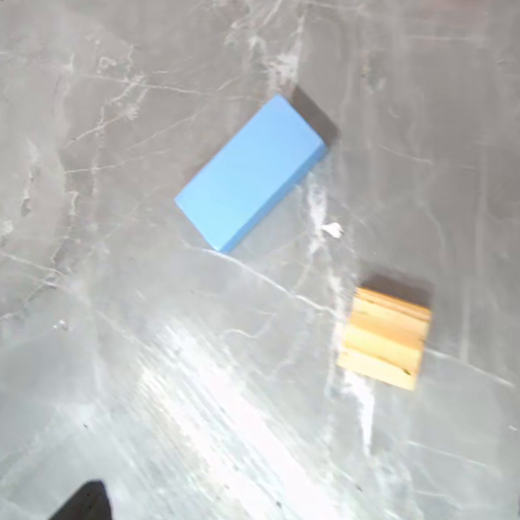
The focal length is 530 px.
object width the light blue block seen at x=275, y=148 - 3.1 cm
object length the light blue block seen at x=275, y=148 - 5.9 cm
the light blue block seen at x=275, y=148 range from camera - 21.3 cm
